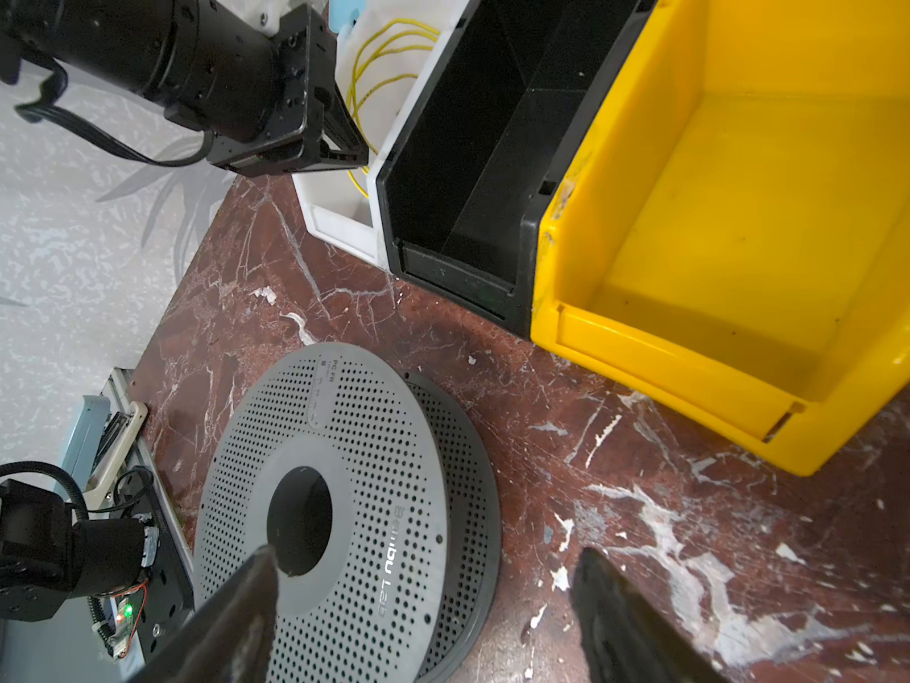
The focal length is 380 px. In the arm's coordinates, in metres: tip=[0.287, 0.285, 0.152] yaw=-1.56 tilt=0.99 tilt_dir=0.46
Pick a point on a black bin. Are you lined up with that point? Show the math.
Black bin: pixel (450, 148)
Spot straight below the gripper: (563, 535)
Offset right in the picture ~ -0.031 m
Offset up in the picture ~ 0.225 m
Picture right, in the arm's axes = (cos(yaw), sin(yaw)) = (cos(-1.56), sin(-1.56)) = (0.011, -1.000)
Picture up, in the arm's axes = (-sin(yaw), cos(yaw)) = (1.000, 0.011)
Move = offset right * picture right + offset up * picture up = -0.031 * (0.011, -1.000) + 0.225 * (1.000, 0.011) = (0.225, 0.033) m
Goal = tip + move = (0.287, 0.285) + (0.225, 0.033) = (0.512, 0.318) m
Distance to move = sqrt(0.225**2 + 0.033**2) = 0.227 m
Lined up (within 0.02 m)? 0.227 >= 0.02, so no
